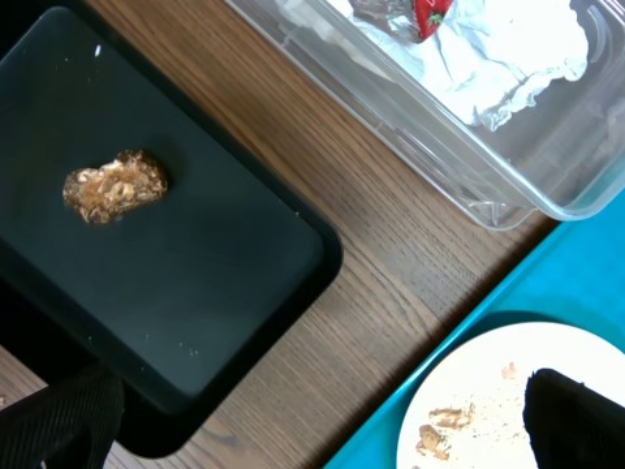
- depth from camera for the point at (527, 146)
(Unit: inches)
- Looks like 11.6 inches.
- the camera and the point at (130, 65) less than 7 inches apart? (yes/no)
- no
- Distance from camera: which is greater, the point at (216, 422) or the point at (386, 72)?
- The point at (216, 422) is more distant.
